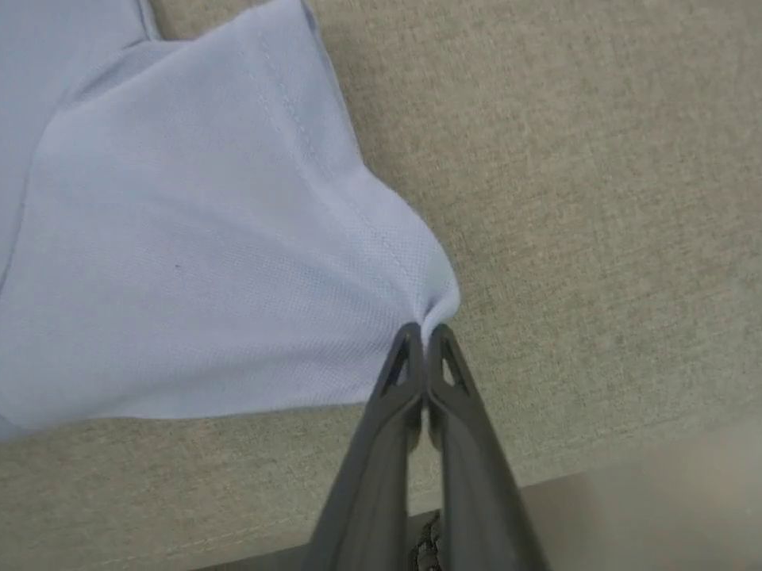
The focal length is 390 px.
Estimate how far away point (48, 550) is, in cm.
14.3
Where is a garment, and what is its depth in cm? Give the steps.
Pixel: (159, 277)
Edge pixels: (190, 40), (190, 418)
Size in pixels = 418 - 40 = 378 px
Actual size ≈ 13.0 cm
Depth = focal length × actual size / size in pixels = 390 × 13.0 / 378 = 13.4 cm
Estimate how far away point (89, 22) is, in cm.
13.6
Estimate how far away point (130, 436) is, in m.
0.143
